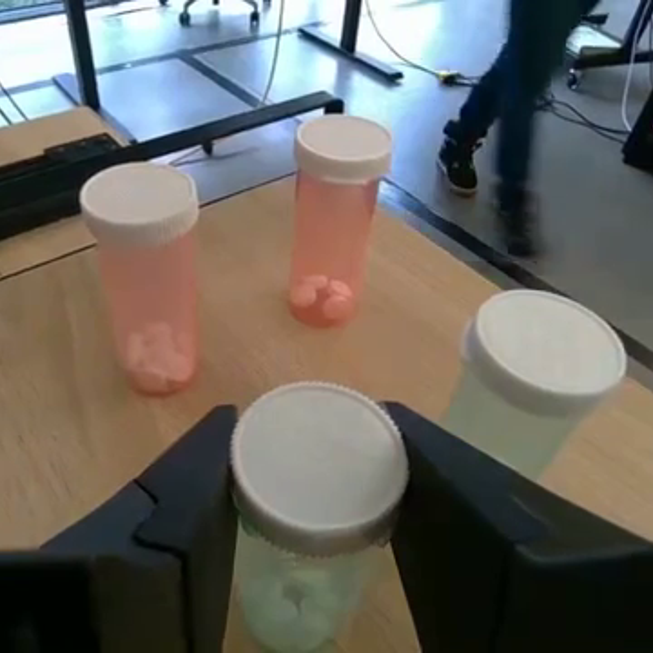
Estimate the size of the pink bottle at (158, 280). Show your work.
Actual size ≈ 6.3 cm
Endpoints: (130, 164), (184, 386)
Size in pixels = sqrt((184 - 130)^2 + (386 - 164)^2) = 228 px
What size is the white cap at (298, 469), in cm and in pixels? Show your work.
Actual size ≈ 2.5 cm
Endpoints: (233, 469), (407, 469)
Size in pixels = 407 - 233 = 174 px
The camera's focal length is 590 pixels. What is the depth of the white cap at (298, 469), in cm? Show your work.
Depth = focal length * actual size / size in pixels = 590 * 2.5 / 174 = 8.5 cm
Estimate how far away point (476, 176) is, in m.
2.105
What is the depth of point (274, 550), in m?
0.084
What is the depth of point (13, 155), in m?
0.528
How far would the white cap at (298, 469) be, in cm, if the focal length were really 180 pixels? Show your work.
Depth = focal length * actual size / size in pixels = 180 * 2.5 / 174 = 2.6 cm
